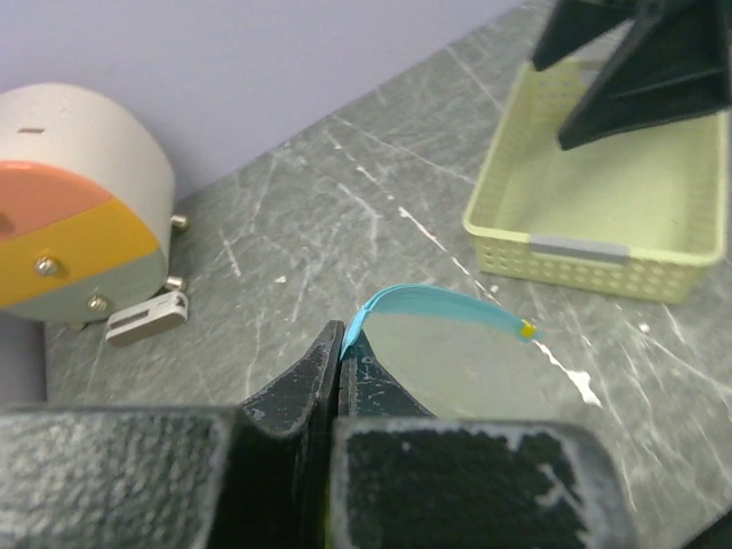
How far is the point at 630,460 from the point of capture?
0.35 metres

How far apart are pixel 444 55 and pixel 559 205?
405 millimetres

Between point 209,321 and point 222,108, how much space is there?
1.081ft

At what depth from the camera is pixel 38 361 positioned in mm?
618

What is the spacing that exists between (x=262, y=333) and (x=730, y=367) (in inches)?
17.91

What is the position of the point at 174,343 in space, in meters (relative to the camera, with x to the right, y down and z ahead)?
(-0.237, 0.082, 0.554)

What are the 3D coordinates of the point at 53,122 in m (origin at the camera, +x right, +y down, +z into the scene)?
(-0.329, -0.163, 0.467)

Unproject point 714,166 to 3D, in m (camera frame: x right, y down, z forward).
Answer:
(0.321, -0.102, 0.406)

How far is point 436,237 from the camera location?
54.1cm

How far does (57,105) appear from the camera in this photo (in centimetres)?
49.1

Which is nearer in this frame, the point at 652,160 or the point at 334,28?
the point at 652,160

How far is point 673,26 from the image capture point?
0.20m

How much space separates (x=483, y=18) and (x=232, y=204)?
0.55 m

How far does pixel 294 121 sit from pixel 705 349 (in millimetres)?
633

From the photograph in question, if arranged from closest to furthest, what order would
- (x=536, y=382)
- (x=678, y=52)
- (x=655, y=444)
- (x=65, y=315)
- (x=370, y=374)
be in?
(x=370, y=374) < (x=678, y=52) < (x=655, y=444) < (x=536, y=382) < (x=65, y=315)

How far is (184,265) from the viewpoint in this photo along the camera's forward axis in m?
0.63

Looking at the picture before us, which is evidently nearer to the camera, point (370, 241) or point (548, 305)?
point (548, 305)

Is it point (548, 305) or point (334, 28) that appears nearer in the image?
point (548, 305)

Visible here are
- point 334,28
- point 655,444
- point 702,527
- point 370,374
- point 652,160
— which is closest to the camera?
point 370,374

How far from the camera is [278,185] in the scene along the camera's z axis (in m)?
0.68

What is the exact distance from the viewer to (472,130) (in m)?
0.64

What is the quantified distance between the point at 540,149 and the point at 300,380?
568mm

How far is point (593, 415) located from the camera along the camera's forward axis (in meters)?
0.38
